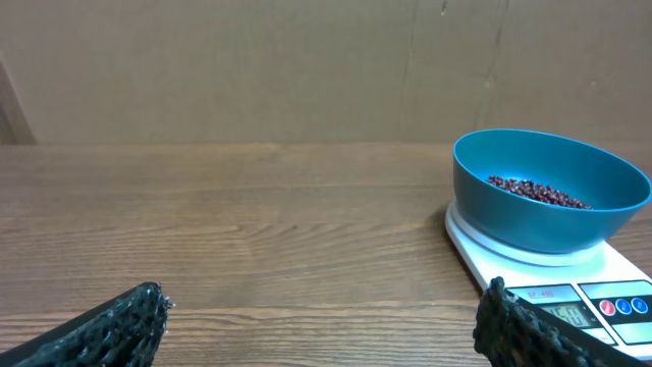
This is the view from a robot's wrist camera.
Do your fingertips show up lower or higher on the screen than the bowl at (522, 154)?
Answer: The fingertips are lower in the picture.
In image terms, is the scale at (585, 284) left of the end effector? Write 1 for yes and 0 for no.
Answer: 0
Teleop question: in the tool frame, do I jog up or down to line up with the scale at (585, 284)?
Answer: In gripper coordinates, the vertical direction toward the scale at (585, 284) is down.
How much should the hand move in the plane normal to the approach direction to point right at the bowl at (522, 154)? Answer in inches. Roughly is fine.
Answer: The sideways and vertical offset from the gripper's axis to the bowl at (522, 154) is 9 inches to the right and 3 inches down.
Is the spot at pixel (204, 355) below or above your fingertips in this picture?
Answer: In the picture, the spot at pixel (204, 355) is below the fingertips.
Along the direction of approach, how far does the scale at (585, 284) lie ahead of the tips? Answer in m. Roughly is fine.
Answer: In the pointing direction, the distance still to close between the jaws and the scale at (585, 284) is 0.15 metres.
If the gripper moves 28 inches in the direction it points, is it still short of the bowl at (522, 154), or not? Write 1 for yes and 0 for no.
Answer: 0
